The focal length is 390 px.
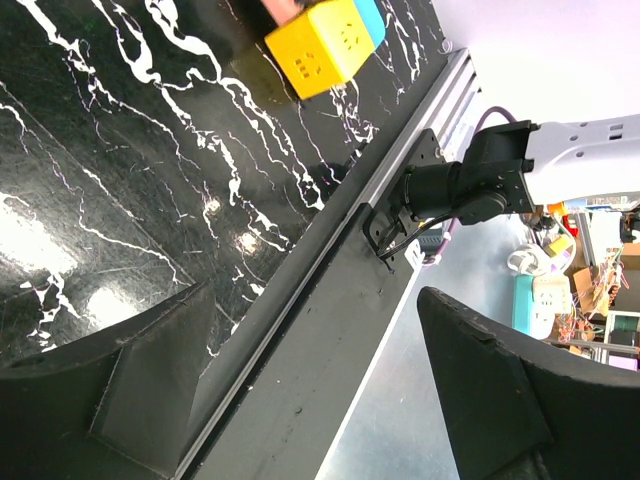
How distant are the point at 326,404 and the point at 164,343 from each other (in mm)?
300

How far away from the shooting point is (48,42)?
0.716ft

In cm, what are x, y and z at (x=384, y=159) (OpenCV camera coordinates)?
(7.5, -10.1, 46.7)

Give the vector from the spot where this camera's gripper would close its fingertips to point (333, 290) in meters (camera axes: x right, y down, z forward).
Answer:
(0.014, 0.027, 0.234)

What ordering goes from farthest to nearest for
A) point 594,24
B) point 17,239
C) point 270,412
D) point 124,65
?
point 594,24, point 270,412, point 124,65, point 17,239

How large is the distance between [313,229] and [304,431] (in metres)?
0.185

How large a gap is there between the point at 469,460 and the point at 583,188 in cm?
31.4

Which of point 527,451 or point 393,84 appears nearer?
point 527,451

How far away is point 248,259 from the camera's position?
31.4 cm

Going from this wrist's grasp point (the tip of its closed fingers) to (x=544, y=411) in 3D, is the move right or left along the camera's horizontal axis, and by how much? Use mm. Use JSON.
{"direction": "right", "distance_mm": 41}

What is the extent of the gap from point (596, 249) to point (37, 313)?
1441 millimetres

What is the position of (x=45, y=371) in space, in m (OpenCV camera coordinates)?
(-0.045, 0.021, 0.063)

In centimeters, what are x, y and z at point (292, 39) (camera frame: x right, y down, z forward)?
(-2.3, -16.4, 31.2)

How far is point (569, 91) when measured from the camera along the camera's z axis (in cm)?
60.1

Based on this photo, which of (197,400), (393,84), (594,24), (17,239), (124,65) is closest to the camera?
(17,239)

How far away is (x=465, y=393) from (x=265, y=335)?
9.81 inches

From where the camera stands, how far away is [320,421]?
1.192 feet

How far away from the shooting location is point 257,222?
32.1cm

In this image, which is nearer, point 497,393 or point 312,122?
point 497,393

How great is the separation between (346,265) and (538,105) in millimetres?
483

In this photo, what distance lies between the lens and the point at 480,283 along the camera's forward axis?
2.101ft

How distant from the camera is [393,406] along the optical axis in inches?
17.82

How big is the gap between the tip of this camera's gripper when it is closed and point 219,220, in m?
0.169

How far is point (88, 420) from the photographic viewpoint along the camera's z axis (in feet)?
0.225

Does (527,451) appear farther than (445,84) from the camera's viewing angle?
No

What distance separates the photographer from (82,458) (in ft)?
0.229

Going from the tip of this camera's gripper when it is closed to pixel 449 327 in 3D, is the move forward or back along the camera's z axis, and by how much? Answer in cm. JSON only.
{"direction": "back", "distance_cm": 3.4}
